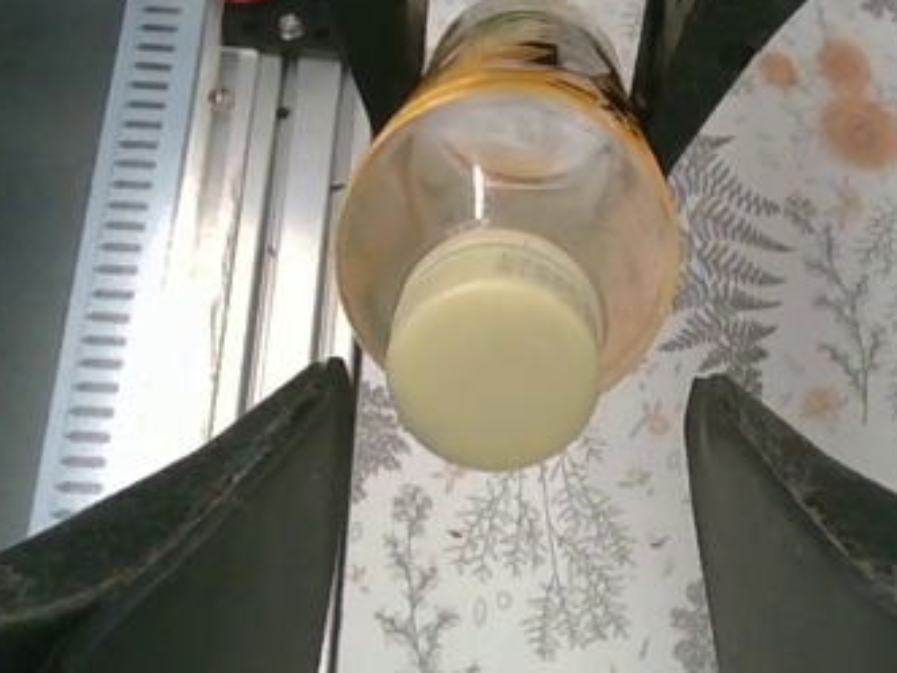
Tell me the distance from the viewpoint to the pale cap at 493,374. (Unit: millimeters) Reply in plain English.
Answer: The range from the camera to the pale cap at 493,374 is 143 millimeters.
